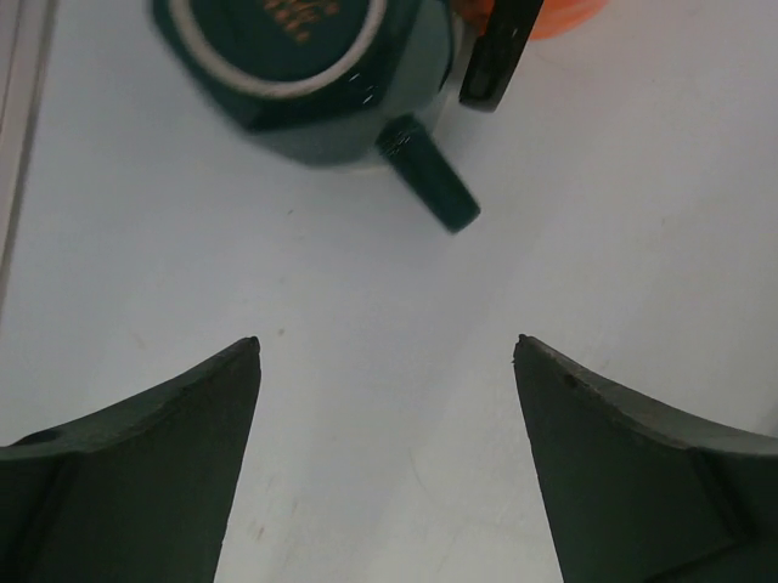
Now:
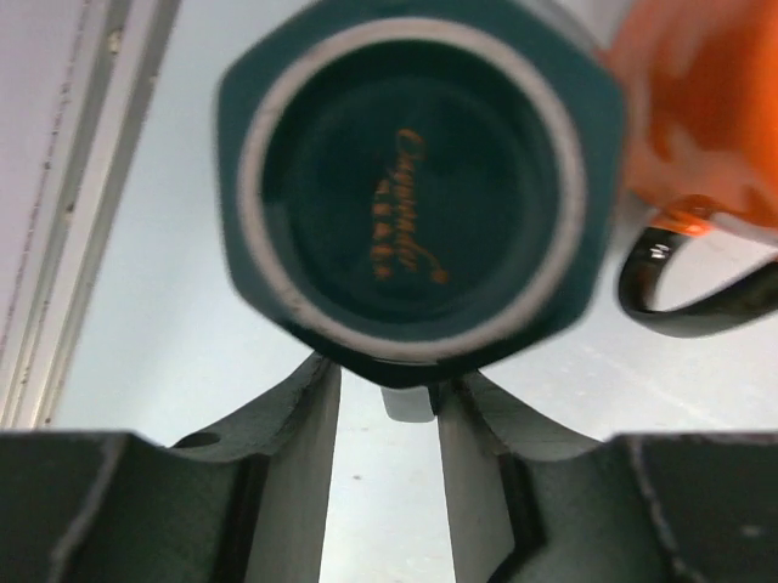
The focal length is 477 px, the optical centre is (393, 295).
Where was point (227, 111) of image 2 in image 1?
out of view
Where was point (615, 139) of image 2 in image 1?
out of view
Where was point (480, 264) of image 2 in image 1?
out of view
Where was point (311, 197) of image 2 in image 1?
out of view
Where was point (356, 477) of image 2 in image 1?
[279, 337]
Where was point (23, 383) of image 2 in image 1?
out of view
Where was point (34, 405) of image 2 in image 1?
out of view
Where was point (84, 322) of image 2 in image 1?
[18, 216]
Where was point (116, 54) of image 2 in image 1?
out of view
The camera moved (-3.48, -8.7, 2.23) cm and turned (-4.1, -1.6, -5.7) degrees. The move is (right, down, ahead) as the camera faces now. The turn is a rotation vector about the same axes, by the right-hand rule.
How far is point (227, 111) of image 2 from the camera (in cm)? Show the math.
In image 1: out of view, so can't triangulate
Depth ≈ 7.3 cm
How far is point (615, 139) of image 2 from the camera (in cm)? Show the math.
In image 1: out of view, so can't triangulate
Depth ≈ 7.0 cm
